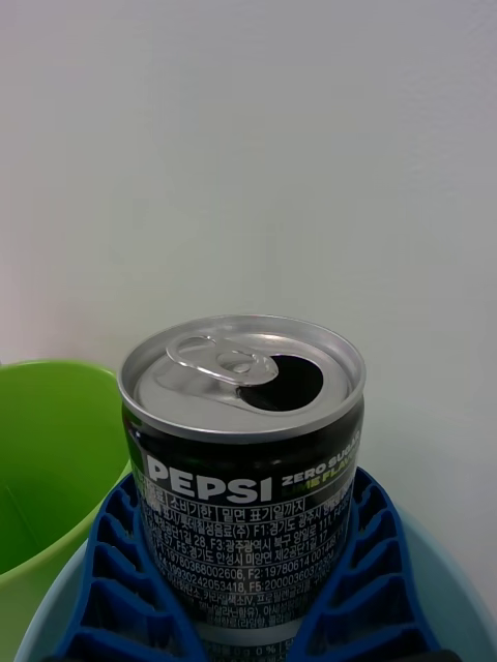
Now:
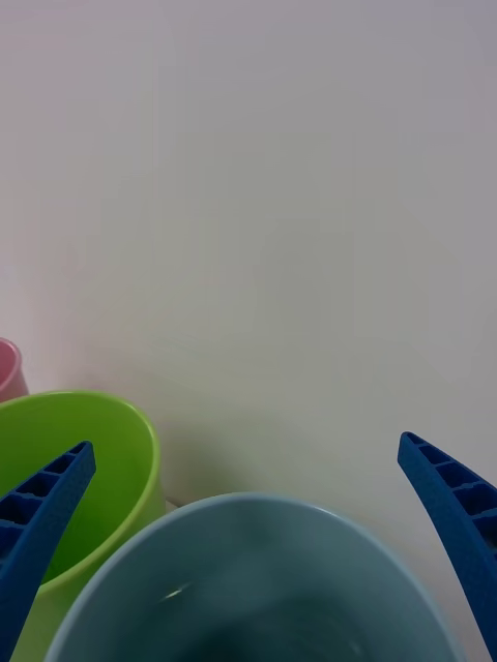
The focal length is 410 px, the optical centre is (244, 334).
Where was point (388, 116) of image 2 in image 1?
[393, 21]
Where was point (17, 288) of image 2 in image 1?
out of view
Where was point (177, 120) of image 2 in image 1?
[147, 44]
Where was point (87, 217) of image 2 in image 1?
[52, 169]
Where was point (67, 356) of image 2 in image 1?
[41, 329]
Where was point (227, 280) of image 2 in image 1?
[210, 231]
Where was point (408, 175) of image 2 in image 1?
[415, 92]
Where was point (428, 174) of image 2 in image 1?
[438, 89]
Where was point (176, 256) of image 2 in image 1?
[153, 206]
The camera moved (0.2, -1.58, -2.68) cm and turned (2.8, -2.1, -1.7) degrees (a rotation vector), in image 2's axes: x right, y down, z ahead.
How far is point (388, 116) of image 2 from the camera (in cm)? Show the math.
In image 1: (393, 21)
Lens distortion: too large to triangulate
Estimated depth ≈ 21.5 cm
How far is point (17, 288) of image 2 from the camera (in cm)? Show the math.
In image 1: out of view, so can't triangulate
Estimated depth ≈ 46.5 cm
